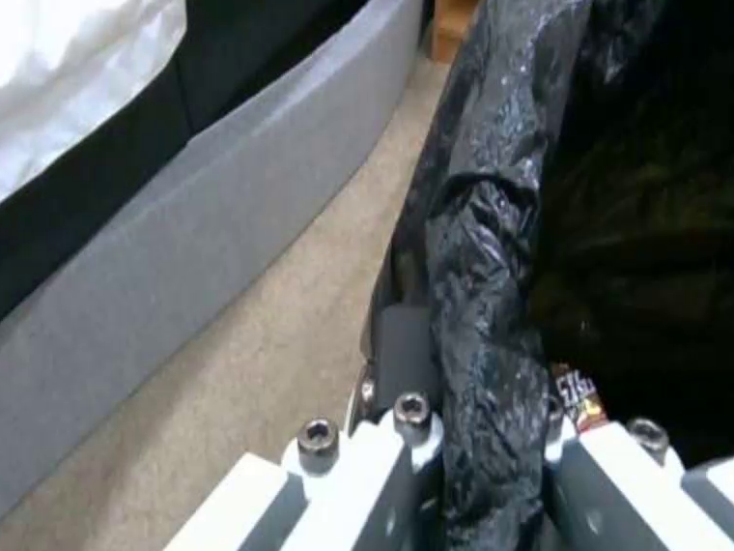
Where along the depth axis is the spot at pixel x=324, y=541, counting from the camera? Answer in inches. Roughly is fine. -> 3 in
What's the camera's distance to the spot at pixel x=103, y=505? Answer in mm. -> 527 mm
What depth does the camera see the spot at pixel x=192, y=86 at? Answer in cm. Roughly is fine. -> 55 cm
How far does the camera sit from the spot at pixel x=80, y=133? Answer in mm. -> 380 mm
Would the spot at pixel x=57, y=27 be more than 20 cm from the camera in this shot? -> yes
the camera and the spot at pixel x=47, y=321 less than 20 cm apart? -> no
